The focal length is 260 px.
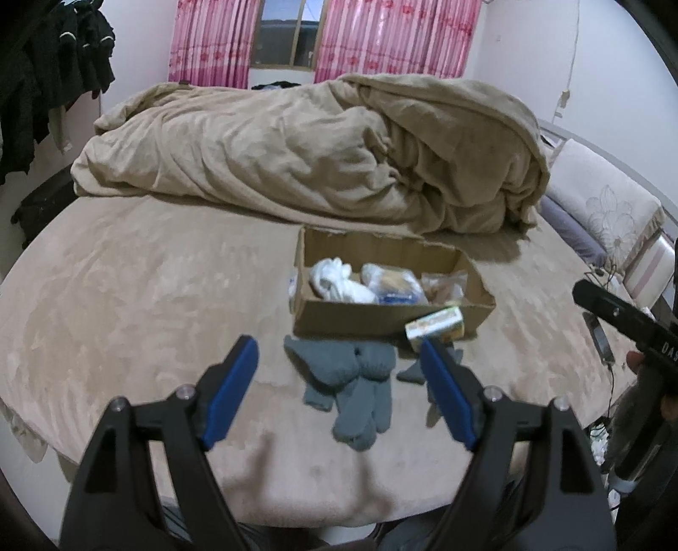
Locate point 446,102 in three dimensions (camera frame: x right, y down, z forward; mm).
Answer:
(182, -284, 334)

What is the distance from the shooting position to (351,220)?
1.588 feet

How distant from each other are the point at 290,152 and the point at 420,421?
0.451 m

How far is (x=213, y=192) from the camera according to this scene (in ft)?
1.444

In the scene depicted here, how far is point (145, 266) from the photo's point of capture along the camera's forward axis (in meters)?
0.310

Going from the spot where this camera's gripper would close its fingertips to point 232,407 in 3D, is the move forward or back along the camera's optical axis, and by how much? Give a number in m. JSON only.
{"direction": "back", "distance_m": 0.051}

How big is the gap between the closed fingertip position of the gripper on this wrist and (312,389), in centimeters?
13.3

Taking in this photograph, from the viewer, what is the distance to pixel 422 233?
0.518 metres

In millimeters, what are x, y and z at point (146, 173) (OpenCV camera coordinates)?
(-408, -215, 416)

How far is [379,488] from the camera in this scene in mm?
178

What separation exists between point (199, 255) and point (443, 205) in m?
0.471

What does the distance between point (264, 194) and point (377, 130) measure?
0.245 m

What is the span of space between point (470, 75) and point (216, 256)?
10.693 ft

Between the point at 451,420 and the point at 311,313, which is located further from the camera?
the point at 311,313

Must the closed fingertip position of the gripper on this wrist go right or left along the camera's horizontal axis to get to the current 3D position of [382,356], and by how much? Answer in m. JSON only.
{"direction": "right", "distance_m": 0.046}

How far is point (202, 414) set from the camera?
0.064 meters

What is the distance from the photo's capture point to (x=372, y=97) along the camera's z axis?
442mm

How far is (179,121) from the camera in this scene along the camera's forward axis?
0.416m

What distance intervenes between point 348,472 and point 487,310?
0.829 feet

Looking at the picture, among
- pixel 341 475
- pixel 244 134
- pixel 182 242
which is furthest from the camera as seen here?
pixel 244 134

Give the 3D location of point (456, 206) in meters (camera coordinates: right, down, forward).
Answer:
(0.262, -0.149, 0.515)

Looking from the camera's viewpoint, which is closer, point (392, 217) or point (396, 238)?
point (396, 238)

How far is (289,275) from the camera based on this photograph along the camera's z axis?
1.170 ft

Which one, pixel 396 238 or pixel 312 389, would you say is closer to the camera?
pixel 312 389

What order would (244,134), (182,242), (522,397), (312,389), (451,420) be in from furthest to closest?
(244,134)
(182,242)
(522,397)
(312,389)
(451,420)

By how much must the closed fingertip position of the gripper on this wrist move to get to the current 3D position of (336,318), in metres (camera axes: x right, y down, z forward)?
(0.000, 0.010, 0.135)

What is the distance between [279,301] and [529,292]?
1.677 feet
